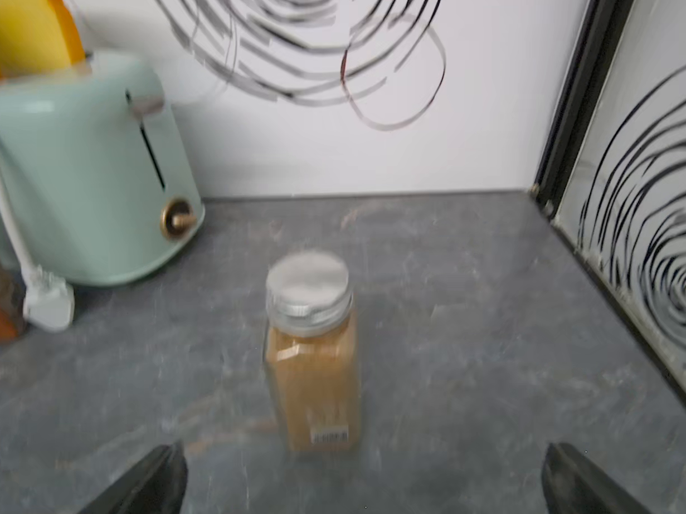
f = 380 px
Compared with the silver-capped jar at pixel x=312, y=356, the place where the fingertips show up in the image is lower.
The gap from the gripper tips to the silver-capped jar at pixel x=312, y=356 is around 91mm.
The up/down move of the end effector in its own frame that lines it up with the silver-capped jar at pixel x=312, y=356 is 37mm down.
